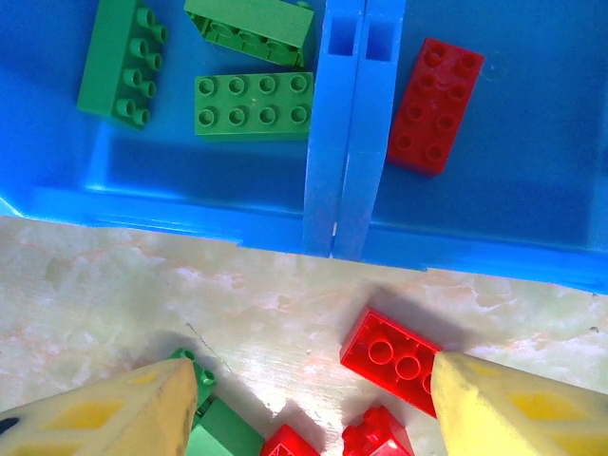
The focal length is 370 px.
- Who's closer to the camera, the surface at column 268, row 370 or the surface at column 397, row 27? Answer in a sentence.
- The surface at column 397, row 27 is nearer.
- What is the distance between the surface at column 397, row 27 and the red lego at column 389, row 359, measured point to point in cm? Tell me briefly.
- Close to 15.4 cm.
- How far off is the surface at column 138, row 74 from whoever took this picture in cm? Tell me briefly.
- Somewhere near 19.5 cm.
- depth from camera for the surface at column 262, row 385
[cm] Answer in a sentence.
- The camera is 21.7 cm from the surface at column 262, row 385.
- Let me know the depth of the red lego at column 389, row 359. [cm] Tell me briefly.
- About 19.1 cm from the camera.
- I'd like to know the distance between the surface at column 262, row 385 and the surface at column 138, row 74. [cm] Tell me briefly.
- approx 18.7 cm
